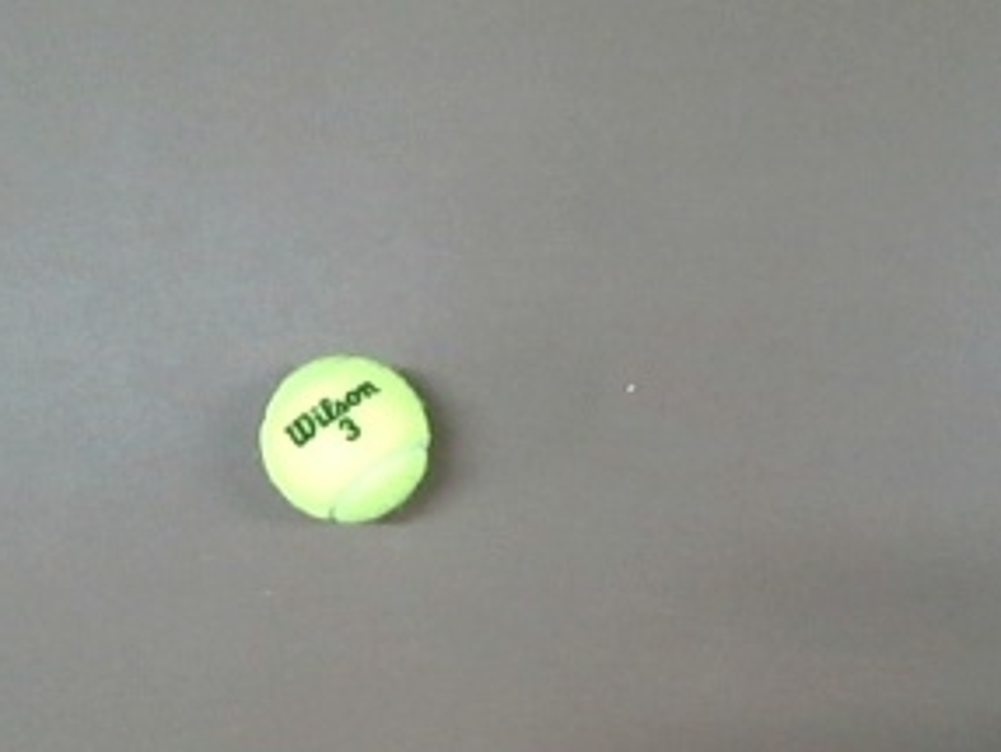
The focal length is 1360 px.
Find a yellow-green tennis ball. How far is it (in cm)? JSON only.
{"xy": [344, 428], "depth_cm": 53.3}
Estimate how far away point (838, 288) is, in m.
0.585
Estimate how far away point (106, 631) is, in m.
0.603
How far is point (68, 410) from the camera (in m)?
0.594
